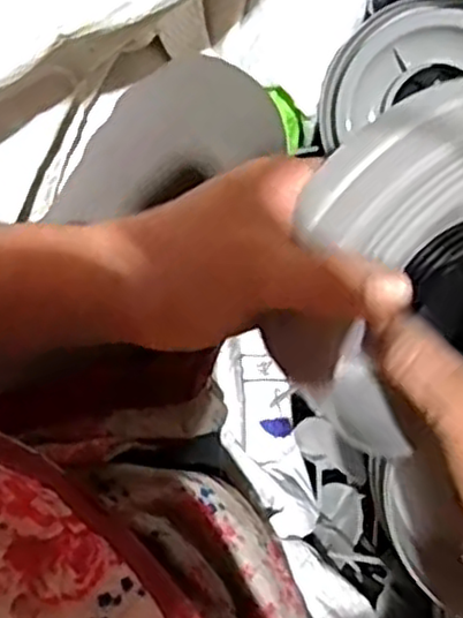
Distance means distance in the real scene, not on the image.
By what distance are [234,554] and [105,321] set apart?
203mm

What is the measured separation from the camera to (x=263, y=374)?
58.8 centimetres

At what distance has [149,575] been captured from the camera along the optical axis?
0.296 meters

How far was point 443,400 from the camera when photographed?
0.919ft

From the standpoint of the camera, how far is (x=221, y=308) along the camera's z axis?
0.904 feet

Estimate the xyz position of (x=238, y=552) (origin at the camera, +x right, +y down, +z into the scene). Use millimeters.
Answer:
(3, 137, 449)

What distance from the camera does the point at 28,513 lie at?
0.904ft

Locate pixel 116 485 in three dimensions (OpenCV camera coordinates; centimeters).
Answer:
(-6.6, 10.0, 44.4)

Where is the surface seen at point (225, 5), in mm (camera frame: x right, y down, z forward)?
(-6, -251, 626)

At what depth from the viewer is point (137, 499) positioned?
0.441 metres

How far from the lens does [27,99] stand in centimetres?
54.2

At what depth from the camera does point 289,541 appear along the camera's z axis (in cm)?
55.4

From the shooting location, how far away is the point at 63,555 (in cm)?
27.4
